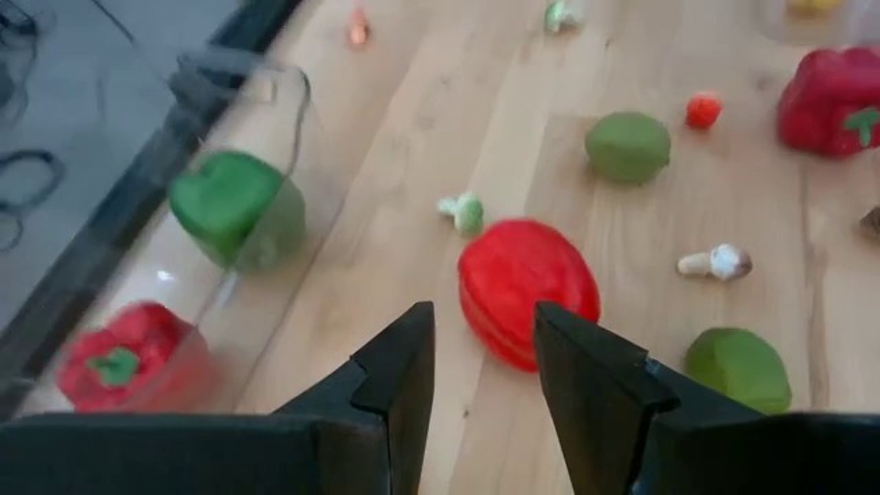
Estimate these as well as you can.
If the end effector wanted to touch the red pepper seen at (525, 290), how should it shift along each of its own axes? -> 3.3 cm right, 4.4 cm down and 11.8 cm forward
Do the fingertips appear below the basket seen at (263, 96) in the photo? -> Yes
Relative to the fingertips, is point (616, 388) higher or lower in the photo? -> Lower
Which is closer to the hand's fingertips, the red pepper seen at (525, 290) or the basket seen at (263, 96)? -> The red pepper
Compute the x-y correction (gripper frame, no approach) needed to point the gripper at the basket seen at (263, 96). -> 18.8 cm left and 5.0 cm up
